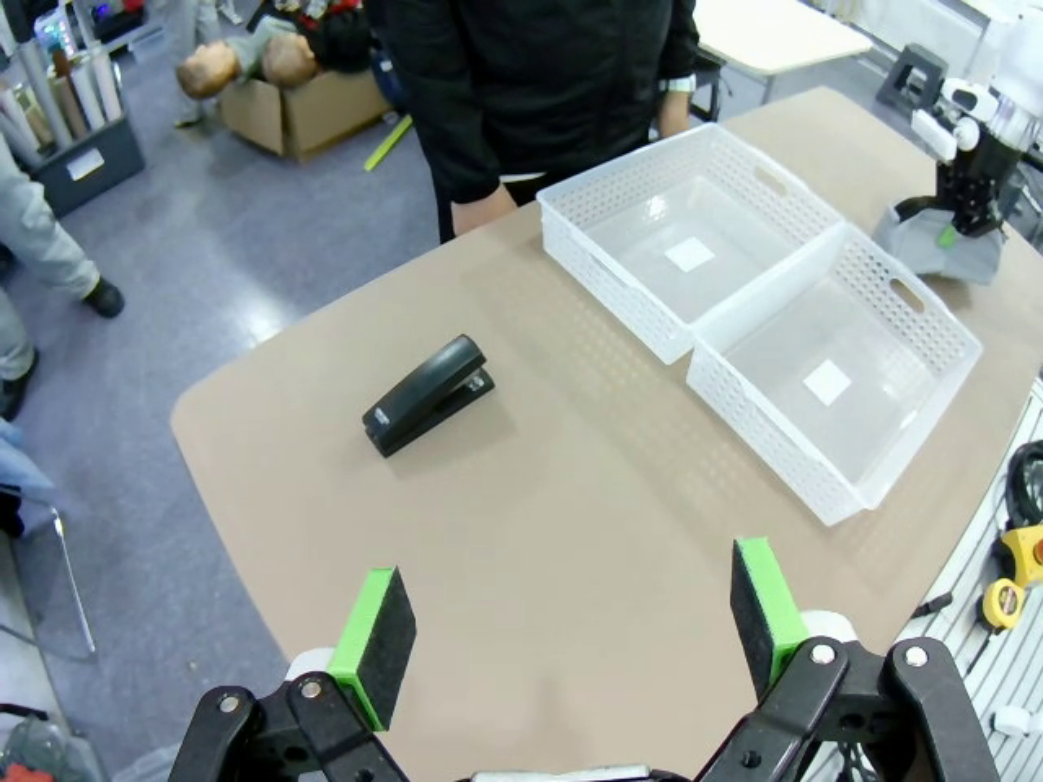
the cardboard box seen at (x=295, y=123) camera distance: 1.945 meters.
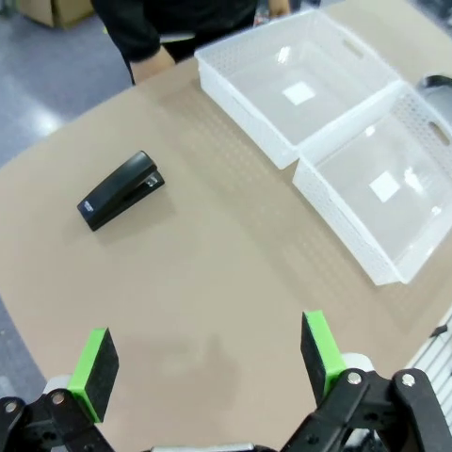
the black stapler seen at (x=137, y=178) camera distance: 0.416 meters.
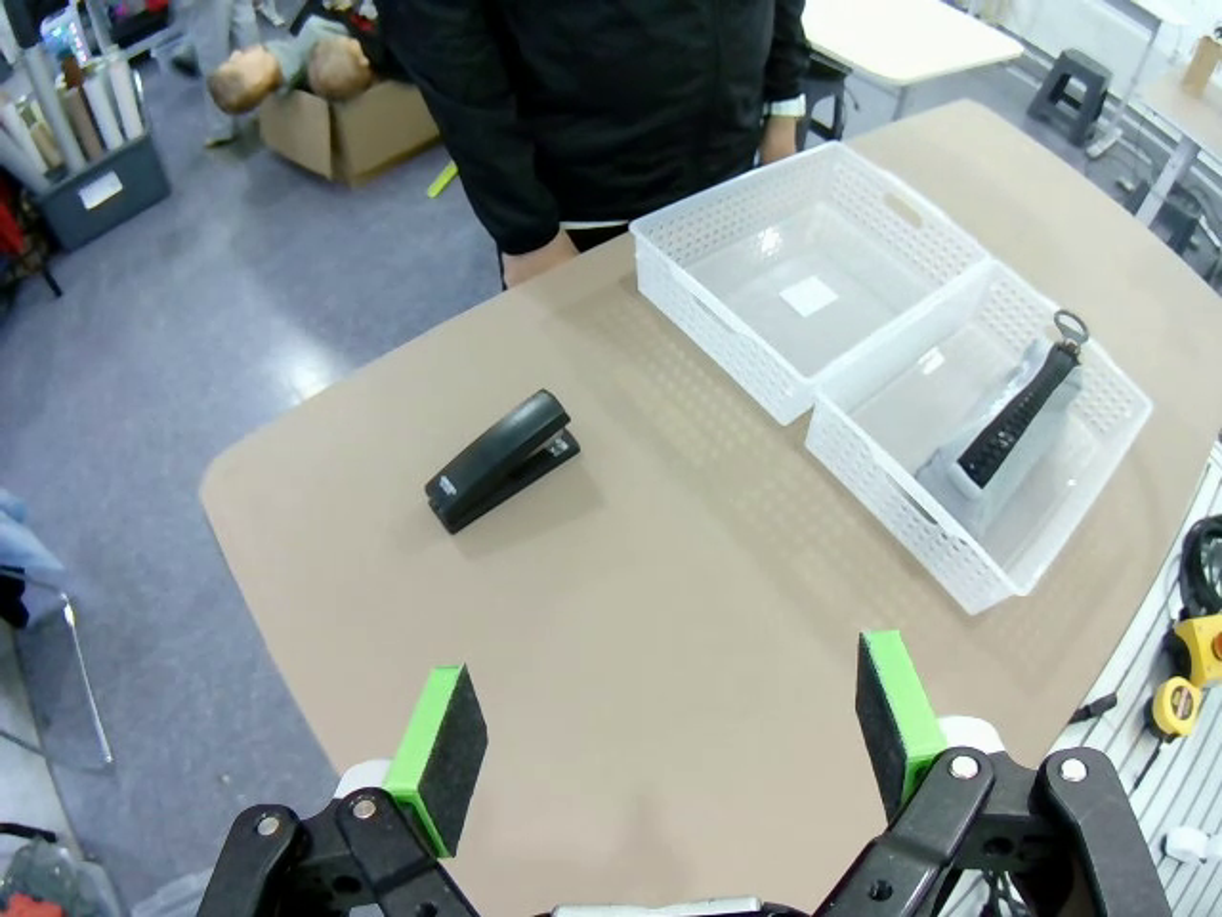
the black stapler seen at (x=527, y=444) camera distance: 0.478 meters.
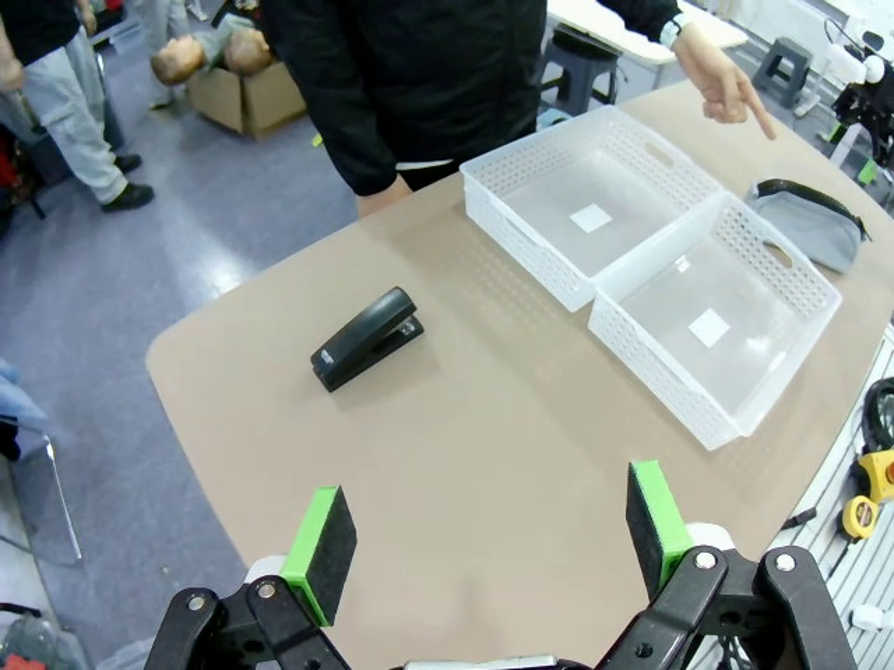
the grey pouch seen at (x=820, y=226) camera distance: 0.607 meters.
